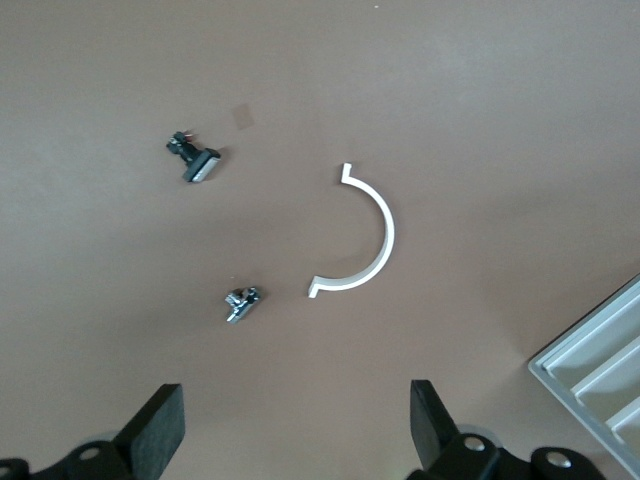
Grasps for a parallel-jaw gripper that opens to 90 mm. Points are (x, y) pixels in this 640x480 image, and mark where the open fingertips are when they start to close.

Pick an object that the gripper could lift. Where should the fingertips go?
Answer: [[223, 289], [254, 313]]

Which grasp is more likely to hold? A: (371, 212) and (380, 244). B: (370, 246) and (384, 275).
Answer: B

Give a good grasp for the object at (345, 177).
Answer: [[375, 243], [396, 249]]

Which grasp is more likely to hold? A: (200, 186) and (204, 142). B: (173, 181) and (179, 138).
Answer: A

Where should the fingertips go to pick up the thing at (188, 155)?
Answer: [[166, 132], [213, 179]]

